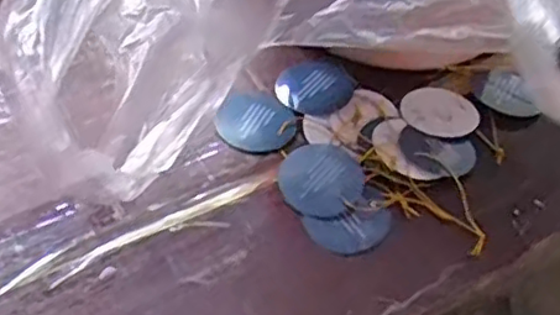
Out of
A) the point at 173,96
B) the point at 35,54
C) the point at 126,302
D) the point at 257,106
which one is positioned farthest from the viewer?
the point at 257,106

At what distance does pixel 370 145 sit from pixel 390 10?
0.159 meters

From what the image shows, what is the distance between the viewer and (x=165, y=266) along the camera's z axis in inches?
16.62

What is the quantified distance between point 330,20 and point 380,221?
167 mm

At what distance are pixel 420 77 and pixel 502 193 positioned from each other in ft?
0.346

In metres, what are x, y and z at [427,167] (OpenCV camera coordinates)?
(0.094, 0.006, 0.477)

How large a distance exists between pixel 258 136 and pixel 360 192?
0.075 metres

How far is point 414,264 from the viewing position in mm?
442

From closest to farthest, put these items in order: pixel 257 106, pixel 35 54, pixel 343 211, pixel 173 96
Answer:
1. pixel 35 54
2. pixel 173 96
3. pixel 343 211
4. pixel 257 106

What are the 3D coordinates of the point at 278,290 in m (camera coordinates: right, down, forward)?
(-0.001, 0.075, 0.420)

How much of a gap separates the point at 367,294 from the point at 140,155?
191 mm

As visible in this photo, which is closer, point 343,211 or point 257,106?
point 343,211

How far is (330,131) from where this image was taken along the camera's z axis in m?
0.495

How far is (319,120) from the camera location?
49.9 centimetres

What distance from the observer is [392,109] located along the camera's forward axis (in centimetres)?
51.1

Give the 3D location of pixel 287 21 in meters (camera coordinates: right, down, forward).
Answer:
(0.003, -0.059, 0.324)

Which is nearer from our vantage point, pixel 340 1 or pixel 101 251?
pixel 340 1

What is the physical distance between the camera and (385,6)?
0.334 m

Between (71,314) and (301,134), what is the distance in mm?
182

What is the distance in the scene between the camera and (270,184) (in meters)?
0.462

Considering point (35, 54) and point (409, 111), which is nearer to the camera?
point (35, 54)

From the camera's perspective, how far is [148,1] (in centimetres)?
34.4

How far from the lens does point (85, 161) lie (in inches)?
9.20
